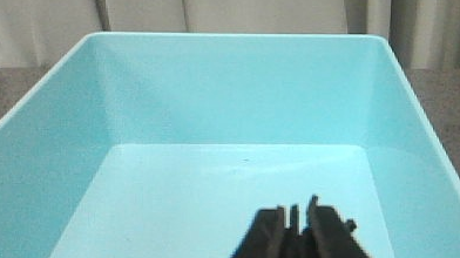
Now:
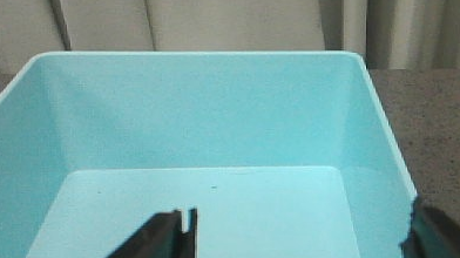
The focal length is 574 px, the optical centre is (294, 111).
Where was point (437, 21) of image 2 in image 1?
[458, 23]
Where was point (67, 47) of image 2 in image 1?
hidden
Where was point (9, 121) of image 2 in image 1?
[67, 87]
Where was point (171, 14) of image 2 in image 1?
[206, 12]
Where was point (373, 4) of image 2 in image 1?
[397, 5]
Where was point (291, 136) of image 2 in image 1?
[319, 116]
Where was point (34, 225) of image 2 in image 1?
[83, 187]
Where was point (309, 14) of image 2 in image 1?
[335, 13]
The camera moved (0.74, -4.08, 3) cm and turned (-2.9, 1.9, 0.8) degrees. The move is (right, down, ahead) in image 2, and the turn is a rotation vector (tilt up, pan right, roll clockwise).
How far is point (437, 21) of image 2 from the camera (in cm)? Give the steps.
In image 1: (458, 23)
Lens distortion: small
Corrected for the turn = (458, 23) rotated by (2.9, -1.9, -0.8) degrees = (438, -8)
Parallax in y = -8 - 21 = -29 px
Pixels from centre = -8 - 111 = -119 px
Depth = (focal length · move down - pixels from centre · move ahead) / parallax = (574 · (-4.08) - (-119) · 3) / (-29) = (-2341.92 - (-357)) / (-29) = -1984.92 / (-29) = 68.4 cm
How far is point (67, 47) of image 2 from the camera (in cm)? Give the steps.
In image 1: hidden, so can't triangulate
Depth ≈ 61.6 cm
